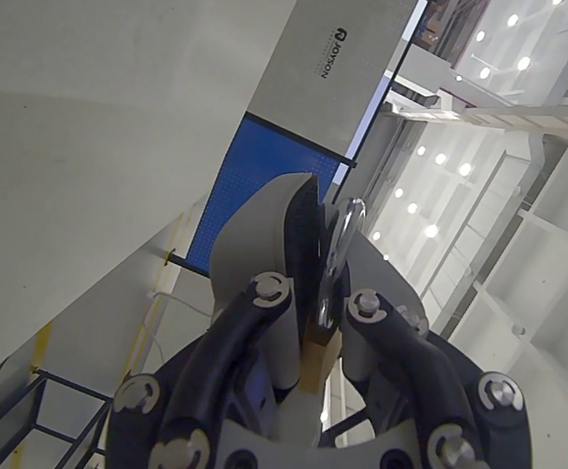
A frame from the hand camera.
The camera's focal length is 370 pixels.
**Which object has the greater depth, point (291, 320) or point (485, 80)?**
point (485, 80)

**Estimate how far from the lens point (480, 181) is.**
623.8cm

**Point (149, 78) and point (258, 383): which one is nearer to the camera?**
point (258, 383)

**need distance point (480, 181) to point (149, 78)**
703.9cm

